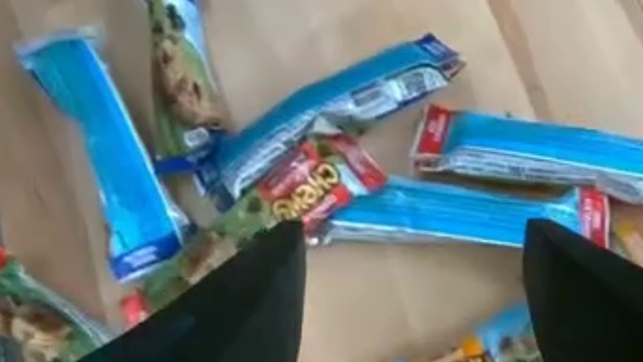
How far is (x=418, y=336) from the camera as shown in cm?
27.7

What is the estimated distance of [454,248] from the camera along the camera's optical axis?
28.0cm

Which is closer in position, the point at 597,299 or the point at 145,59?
the point at 597,299

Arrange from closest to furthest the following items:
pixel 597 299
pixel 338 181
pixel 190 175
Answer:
pixel 597 299 → pixel 338 181 → pixel 190 175

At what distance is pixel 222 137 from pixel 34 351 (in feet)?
0.397

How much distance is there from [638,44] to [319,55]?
15.6 centimetres

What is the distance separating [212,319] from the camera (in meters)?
0.070

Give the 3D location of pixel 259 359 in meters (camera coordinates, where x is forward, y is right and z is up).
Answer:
(0.076, -0.007, -0.021)

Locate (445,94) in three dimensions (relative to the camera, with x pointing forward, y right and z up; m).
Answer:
(0.292, 0.060, 0.042)

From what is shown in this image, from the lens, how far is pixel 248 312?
0.235ft

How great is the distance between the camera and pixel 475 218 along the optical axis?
0.253 meters

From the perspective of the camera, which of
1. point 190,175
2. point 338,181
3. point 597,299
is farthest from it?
point 190,175

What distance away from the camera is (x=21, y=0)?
335 mm

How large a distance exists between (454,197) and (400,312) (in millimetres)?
59

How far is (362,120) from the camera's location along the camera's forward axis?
27.9 cm

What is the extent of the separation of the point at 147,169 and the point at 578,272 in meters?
0.234

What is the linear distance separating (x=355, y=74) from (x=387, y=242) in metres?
0.079

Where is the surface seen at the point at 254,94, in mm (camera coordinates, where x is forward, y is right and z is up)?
(305, -33, 43)

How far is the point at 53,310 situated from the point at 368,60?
7.12 inches

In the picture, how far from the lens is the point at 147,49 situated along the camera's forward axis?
318mm

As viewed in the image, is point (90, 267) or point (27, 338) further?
point (90, 267)

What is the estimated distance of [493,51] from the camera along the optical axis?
293mm

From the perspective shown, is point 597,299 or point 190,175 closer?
point 597,299
